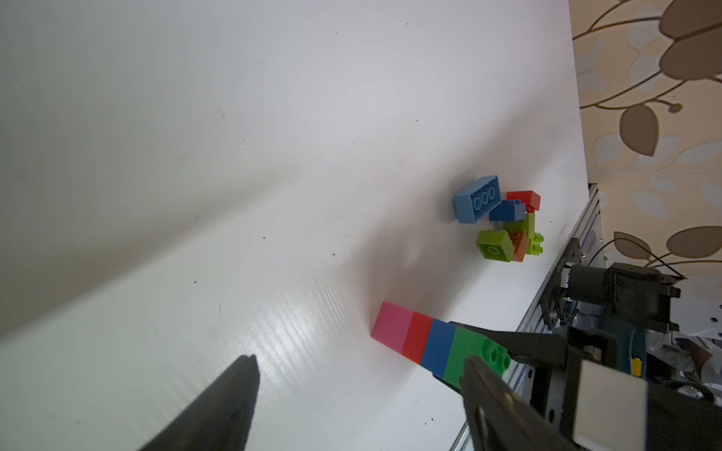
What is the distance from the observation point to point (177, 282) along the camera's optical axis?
0.459 feet

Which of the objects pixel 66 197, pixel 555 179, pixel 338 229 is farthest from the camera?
pixel 555 179

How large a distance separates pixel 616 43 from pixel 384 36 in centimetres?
60.8

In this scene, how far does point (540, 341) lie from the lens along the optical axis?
0.185 meters

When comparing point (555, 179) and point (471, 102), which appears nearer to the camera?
point (471, 102)

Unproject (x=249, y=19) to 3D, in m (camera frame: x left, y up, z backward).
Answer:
(0.069, 0.119, -0.156)

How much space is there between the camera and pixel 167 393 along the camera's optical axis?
0.457 ft

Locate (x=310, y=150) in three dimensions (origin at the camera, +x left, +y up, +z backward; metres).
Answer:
(0.036, 0.051, -0.183)

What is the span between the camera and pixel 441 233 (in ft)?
0.904

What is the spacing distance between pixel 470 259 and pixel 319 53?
0.260m

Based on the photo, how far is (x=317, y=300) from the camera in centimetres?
19.1

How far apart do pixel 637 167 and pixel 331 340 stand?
78.0 centimetres

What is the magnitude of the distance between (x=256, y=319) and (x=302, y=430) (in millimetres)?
90

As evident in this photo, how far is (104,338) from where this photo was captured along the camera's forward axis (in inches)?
4.87

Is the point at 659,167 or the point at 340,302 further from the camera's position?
the point at 659,167

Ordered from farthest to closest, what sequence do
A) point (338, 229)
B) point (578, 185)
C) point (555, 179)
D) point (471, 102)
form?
point (578, 185), point (555, 179), point (471, 102), point (338, 229)

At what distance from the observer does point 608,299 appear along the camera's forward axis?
0.423m

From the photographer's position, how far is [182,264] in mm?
141

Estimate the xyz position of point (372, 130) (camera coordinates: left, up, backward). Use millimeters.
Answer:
(-10, 75, -215)

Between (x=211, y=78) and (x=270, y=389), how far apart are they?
187 millimetres

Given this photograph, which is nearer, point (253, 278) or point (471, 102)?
point (253, 278)

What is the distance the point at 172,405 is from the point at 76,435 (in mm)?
36

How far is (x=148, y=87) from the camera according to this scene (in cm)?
13.0
